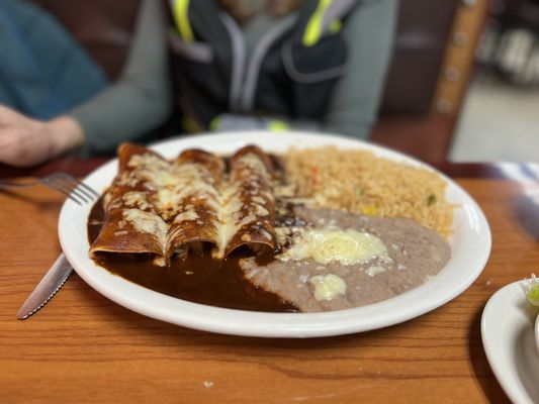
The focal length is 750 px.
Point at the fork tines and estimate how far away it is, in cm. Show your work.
Position in the image: (71, 188)
Edge pixels: (46, 177), (96, 198)
Span in the image = sqrt((96 - 46)**2 + (198 - 177)**2) = 54 px
Physical span ~ 4.5 cm
Distance = focal length * physical span / span in the image = 750 * 4.5 / 54 = 62.5 cm
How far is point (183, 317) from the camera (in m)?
0.480
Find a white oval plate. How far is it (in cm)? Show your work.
Position in the image: (280, 322)
Edge pixels: (62, 246), (483, 262)
Span in the image = sqrt((483 - 62)**2 + (262 - 246)**2) = 421 px
Physical span ~ 28.4 cm
Distance = focal length * physical span / span in the image = 750 * 28.4 / 421 = 50.6 cm
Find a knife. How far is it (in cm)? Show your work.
Position in the image: (47, 287)
Edge pixels: (19, 319), (68, 262)
Span in the image = sqrt((68 - 19)**2 + (319 - 262)**2) = 75 px
Physical span ~ 5.3 cm
Distance = focal length * physical span / span in the image = 750 * 5.3 / 75 = 53.0 cm
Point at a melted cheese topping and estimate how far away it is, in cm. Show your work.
Position in the image: (336, 246)
Edge pixels: (277, 256), (386, 249)
Span in the image = sqrt((386 - 277)**2 + (256 - 249)**2) = 109 px
Physical span ~ 8.1 cm
Distance = focal length * physical span / span in the image = 750 * 8.1 / 109 = 55.7 cm
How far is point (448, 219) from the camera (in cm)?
59.8
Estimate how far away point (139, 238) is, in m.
0.537
